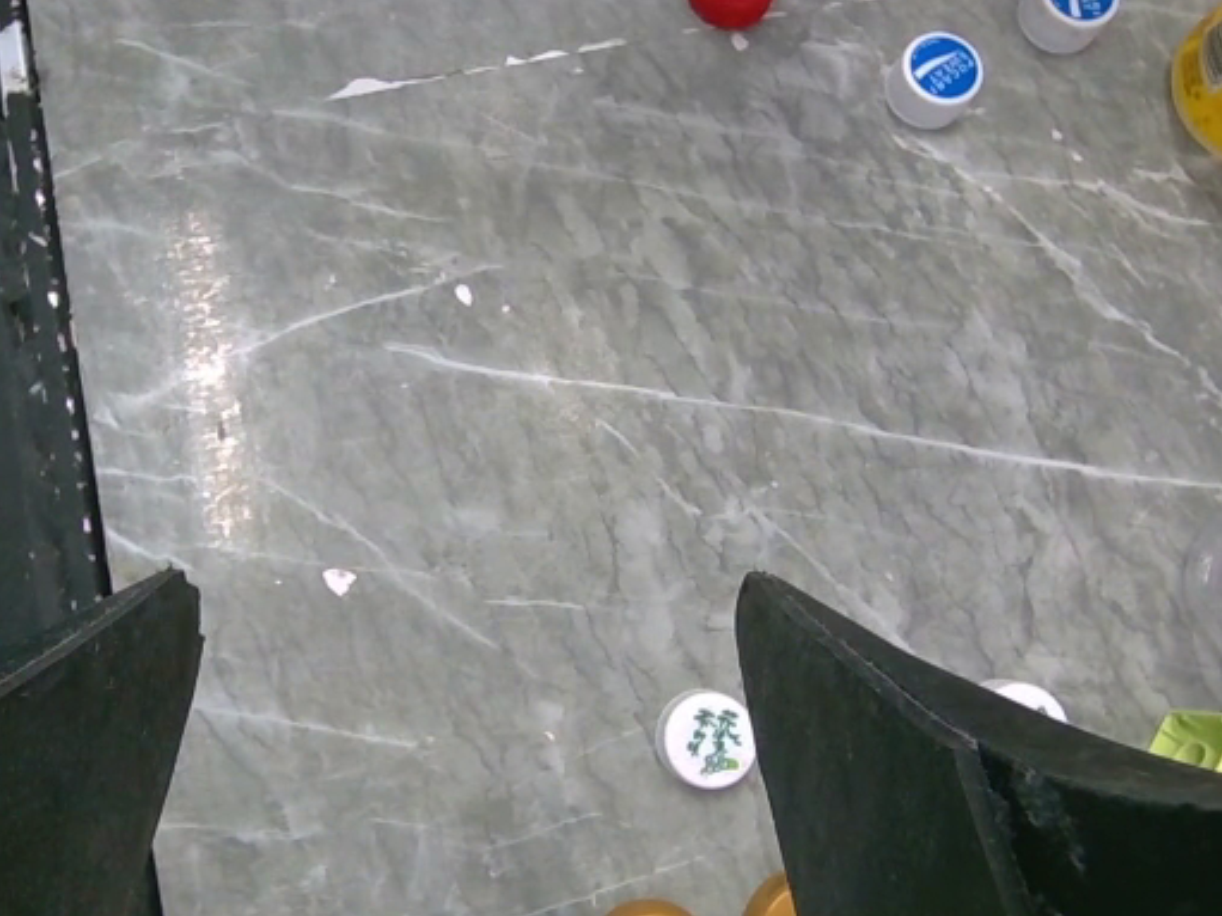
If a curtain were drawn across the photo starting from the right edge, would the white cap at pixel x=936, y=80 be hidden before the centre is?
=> Yes
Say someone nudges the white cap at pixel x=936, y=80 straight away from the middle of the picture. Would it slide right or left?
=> Right
